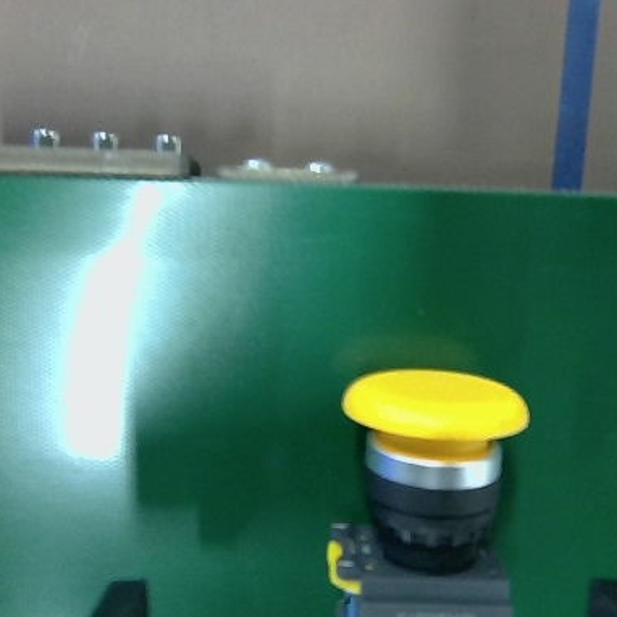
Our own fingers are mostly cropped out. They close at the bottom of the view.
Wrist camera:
Q1. How far ahead of the fingertips is the yellow button, measured along the gripper's pointing direction?
A1. 1.3 cm.

Q2. Determine the left-right offset of the yellow button from the fingertips.
A2. Right 0.7 cm.

